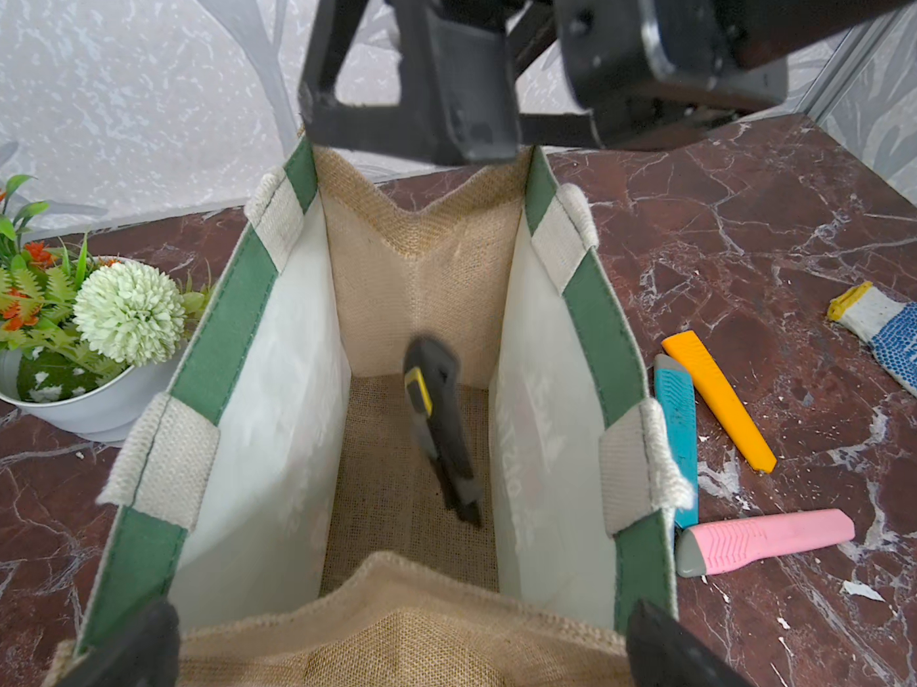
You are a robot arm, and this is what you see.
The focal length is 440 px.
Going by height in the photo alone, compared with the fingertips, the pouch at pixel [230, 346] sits higher.
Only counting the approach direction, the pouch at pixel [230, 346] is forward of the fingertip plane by 11.6 centimetres.
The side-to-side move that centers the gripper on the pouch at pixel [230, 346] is 7.7 centimetres to the left.
